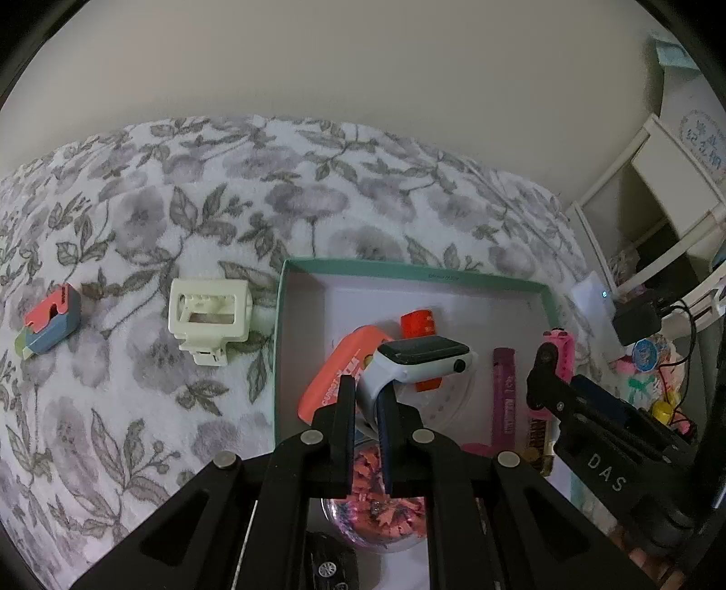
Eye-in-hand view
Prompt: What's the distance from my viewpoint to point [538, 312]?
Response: about 23.2 centimeters

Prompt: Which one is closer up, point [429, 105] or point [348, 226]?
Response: point [348, 226]

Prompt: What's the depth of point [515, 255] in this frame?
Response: about 26.9 centimeters

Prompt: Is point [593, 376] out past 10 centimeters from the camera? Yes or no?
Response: yes

